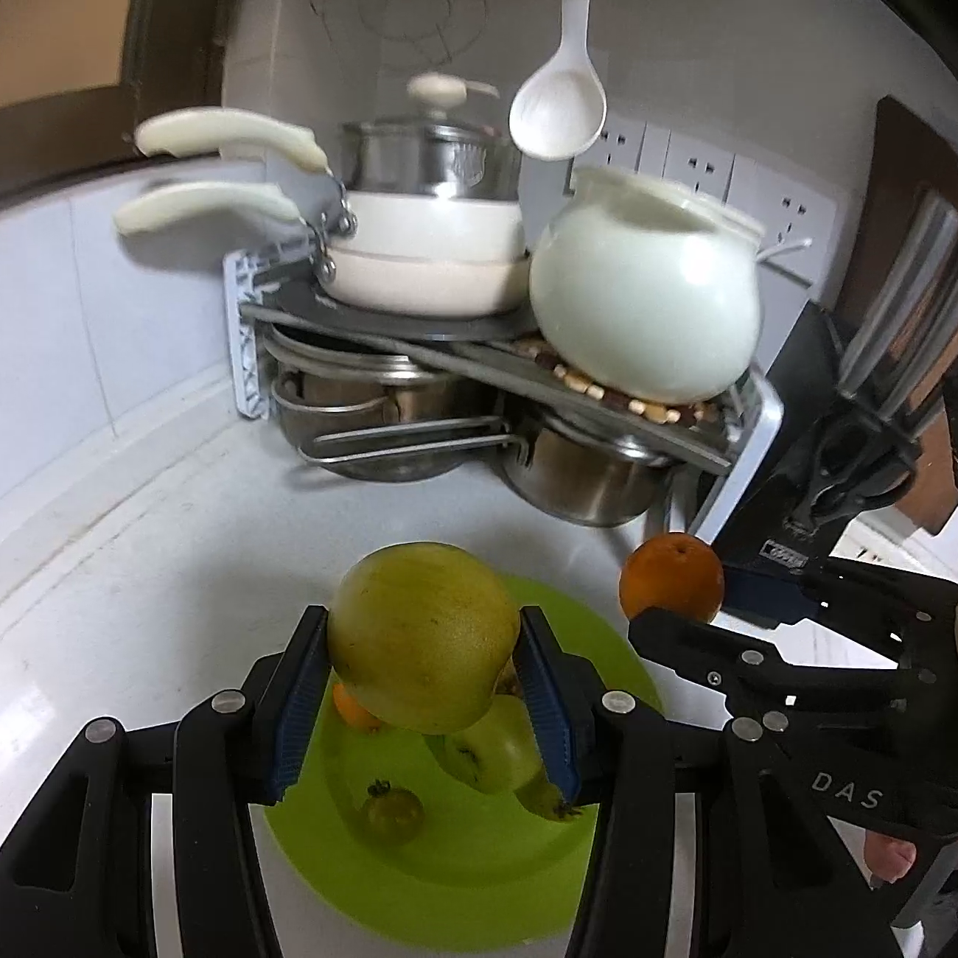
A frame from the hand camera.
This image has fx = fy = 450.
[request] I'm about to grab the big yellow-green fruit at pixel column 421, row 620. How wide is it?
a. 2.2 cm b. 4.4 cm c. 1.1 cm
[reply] b. 4.4 cm
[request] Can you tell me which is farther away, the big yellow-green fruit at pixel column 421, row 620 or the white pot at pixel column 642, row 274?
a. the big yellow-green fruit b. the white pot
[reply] b. the white pot
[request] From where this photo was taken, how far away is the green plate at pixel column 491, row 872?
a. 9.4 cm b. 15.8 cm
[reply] b. 15.8 cm
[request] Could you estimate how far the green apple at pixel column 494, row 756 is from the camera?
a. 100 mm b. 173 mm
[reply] b. 173 mm
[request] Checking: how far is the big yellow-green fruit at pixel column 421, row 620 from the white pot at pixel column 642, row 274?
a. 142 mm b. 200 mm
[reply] b. 200 mm
